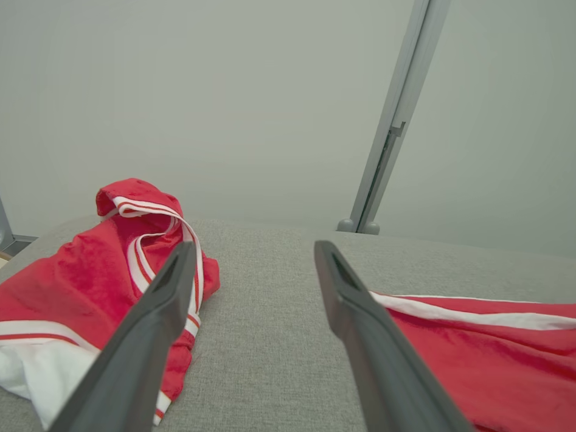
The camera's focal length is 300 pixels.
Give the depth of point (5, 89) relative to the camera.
604 mm
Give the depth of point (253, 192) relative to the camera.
764 mm
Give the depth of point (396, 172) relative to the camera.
768 mm
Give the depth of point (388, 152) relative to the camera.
752 mm
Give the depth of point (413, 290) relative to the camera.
353 mm
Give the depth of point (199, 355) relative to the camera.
230 mm
